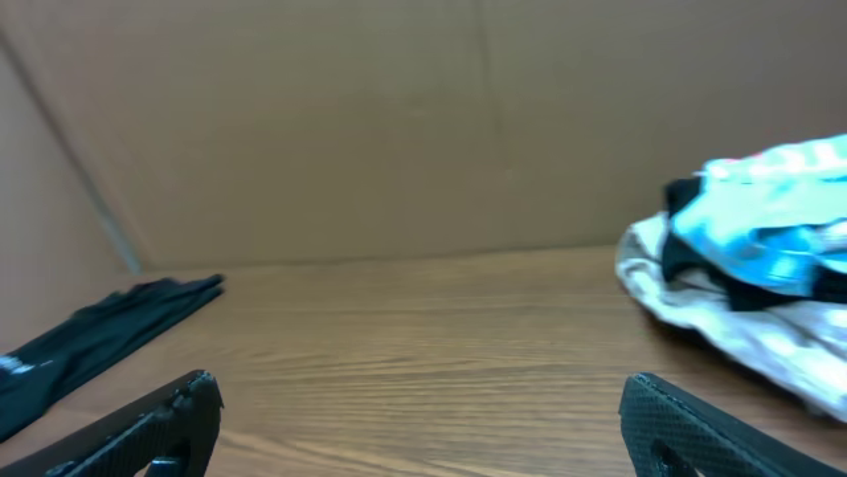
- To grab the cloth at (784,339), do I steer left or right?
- Easy: right.
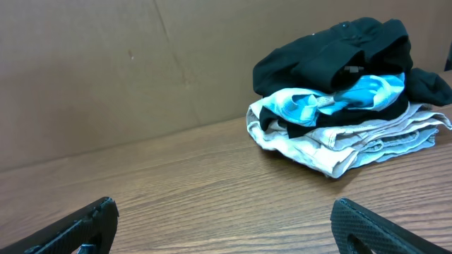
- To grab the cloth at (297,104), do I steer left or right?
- Easy: right.
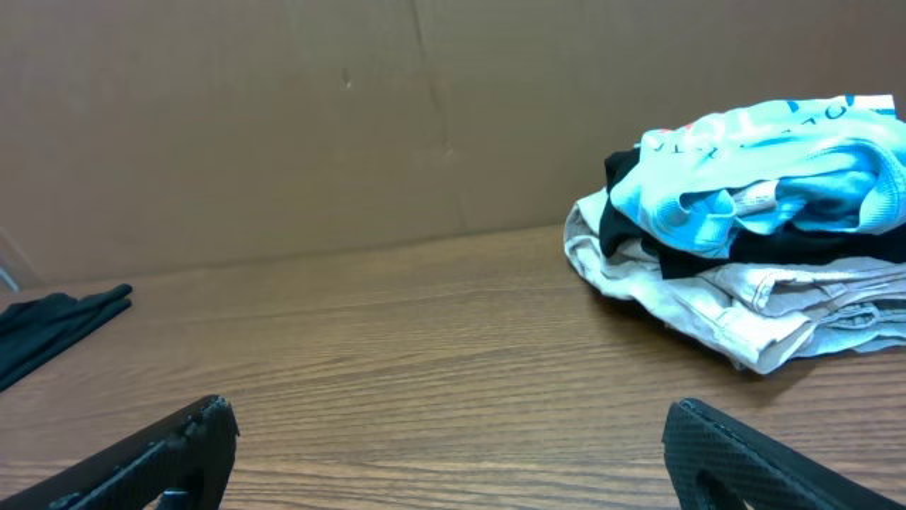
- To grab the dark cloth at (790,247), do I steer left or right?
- Easy: right.
